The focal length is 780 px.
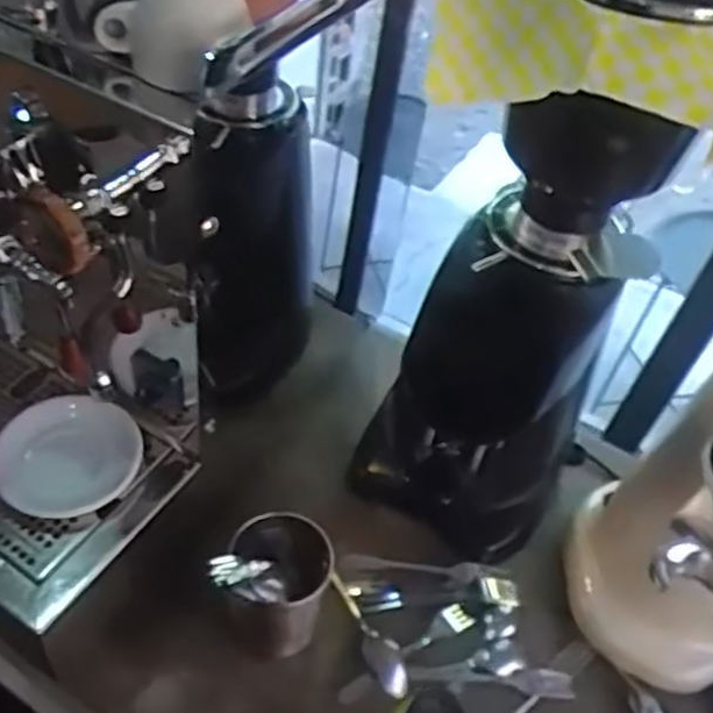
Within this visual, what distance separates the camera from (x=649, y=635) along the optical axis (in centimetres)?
81.6

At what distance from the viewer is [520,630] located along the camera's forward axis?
84.1cm

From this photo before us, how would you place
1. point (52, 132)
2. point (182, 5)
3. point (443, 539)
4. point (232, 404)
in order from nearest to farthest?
point (182, 5) → point (52, 132) → point (443, 539) → point (232, 404)

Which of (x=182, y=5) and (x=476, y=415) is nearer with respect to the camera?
(x=182, y=5)

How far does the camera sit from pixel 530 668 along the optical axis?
81.7 cm

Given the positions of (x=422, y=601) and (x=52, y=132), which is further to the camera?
(x=422, y=601)

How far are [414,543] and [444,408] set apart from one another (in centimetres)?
16.1

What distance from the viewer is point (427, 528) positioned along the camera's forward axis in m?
0.88

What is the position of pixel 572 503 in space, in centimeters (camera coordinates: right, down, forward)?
(25.2, 17.3, 96.7)

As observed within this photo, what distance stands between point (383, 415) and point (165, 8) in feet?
1.85

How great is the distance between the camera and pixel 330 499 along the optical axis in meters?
0.92

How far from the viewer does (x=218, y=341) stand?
3.076 ft

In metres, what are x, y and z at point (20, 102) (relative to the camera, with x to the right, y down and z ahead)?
(-0.278, -0.210, 0.619)

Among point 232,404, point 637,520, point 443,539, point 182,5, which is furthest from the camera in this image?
point 232,404

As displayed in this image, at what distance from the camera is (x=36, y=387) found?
76.9 cm

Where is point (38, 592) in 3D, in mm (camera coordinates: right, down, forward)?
(-265, 198, 634)

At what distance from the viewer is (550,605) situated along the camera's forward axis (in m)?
0.85

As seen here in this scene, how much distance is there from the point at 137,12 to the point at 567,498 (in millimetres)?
718

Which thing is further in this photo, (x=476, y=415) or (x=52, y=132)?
(x=476, y=415)

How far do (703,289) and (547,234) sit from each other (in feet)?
3.84

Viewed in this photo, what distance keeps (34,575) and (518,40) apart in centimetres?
55.3

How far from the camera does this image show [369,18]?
7.685 feet

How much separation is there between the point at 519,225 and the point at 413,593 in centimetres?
39.5
